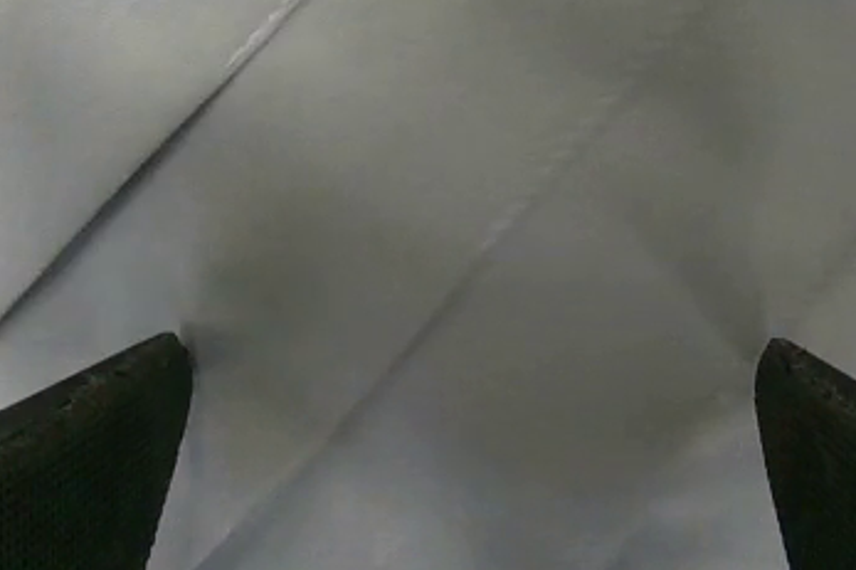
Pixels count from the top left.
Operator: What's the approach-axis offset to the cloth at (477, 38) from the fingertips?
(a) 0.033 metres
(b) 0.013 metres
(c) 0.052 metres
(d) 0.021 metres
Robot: (a) 0.033 metres
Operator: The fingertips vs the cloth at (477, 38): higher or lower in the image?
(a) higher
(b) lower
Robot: (b) lower
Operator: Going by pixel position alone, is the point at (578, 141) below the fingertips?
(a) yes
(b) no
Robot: (b) no
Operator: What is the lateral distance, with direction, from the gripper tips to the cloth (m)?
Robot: right 0.001 metres
